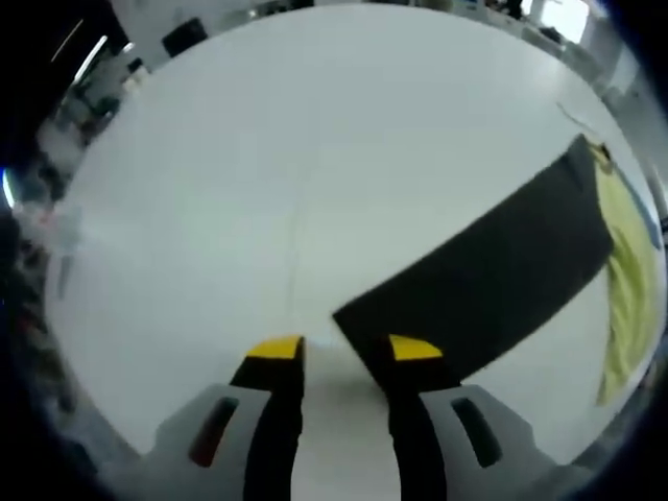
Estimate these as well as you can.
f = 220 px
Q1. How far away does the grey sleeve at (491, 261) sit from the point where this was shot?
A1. 13.2 cm.

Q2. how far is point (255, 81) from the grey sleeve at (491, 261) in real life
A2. 34.5 cm.

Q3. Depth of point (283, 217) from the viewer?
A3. 15.8 cm.

